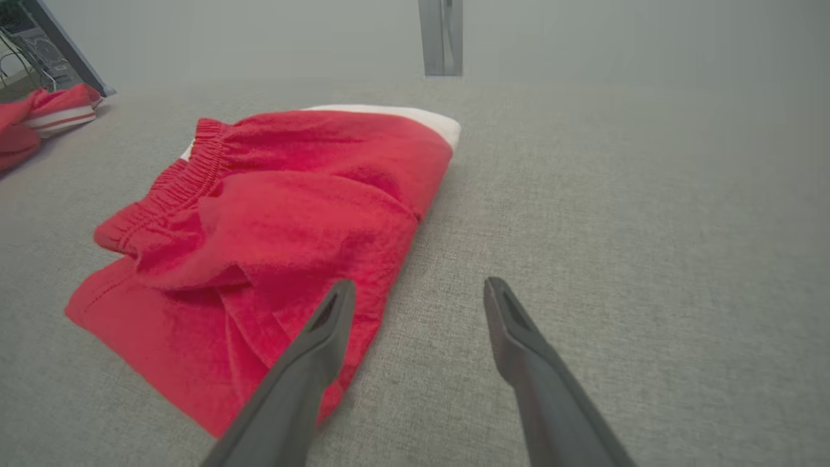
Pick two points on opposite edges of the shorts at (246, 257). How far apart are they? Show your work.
Real size: about 15.1 cm
Edges: (181, 409), (311, 107)
Size in the image = sqrt((311 - 181)^2 + (409 - 107)^2) = 329 px
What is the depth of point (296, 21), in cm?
60.1
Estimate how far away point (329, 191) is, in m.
0.142
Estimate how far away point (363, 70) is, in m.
0.640
